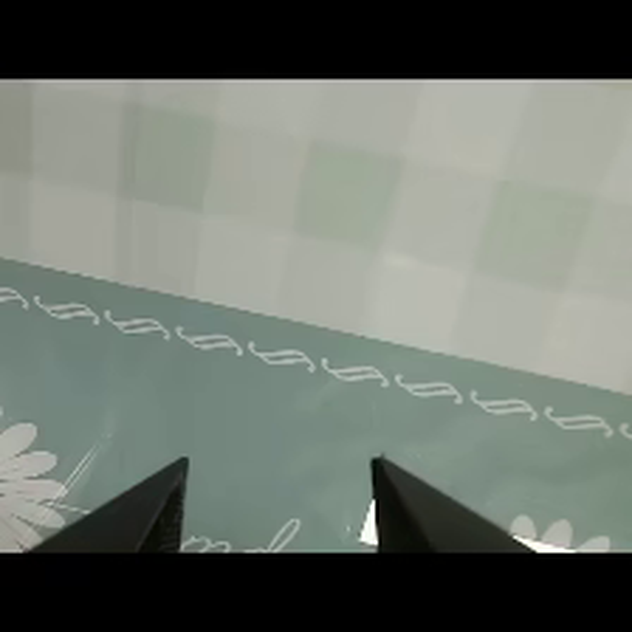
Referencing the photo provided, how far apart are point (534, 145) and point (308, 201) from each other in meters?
0.09

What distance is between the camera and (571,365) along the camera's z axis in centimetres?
29.0

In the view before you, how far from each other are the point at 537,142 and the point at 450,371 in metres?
0.10

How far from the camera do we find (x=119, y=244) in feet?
0.96

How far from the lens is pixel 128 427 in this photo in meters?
0.32

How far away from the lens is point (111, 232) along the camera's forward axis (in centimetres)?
29.0

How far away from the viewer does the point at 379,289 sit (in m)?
0.29

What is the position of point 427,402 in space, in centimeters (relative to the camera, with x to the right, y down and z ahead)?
(7.2, 2.3, 30.3)

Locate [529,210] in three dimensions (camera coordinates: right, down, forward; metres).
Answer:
(0.105, -0.059, 0.267)

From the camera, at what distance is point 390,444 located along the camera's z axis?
31.3cm

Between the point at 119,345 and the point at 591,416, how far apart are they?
0.22m

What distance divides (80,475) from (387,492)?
20.9 centimetres

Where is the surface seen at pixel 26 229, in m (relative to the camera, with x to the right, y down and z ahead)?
(-0.112, -0.056, 0.294)

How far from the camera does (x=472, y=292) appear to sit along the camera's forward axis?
11.12 inches

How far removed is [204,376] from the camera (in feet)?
1.01

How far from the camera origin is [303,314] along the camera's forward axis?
29.5 cm

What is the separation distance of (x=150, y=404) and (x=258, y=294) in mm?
78

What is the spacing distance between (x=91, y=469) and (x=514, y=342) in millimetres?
217
